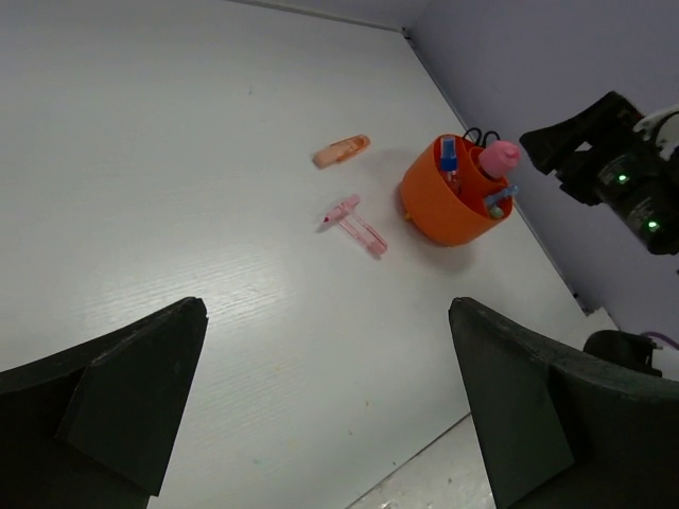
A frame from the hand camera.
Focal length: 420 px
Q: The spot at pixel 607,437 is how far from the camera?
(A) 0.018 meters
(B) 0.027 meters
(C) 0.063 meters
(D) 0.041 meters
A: (C)
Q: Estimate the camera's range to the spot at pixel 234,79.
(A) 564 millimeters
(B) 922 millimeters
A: (A)
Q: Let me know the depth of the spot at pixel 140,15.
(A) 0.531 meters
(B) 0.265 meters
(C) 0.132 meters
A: (A)
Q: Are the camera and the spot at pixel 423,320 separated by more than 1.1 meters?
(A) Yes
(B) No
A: (B)
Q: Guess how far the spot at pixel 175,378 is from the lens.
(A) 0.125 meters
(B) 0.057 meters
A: (A)
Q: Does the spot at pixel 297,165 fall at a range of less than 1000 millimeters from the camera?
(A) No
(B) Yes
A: (B)
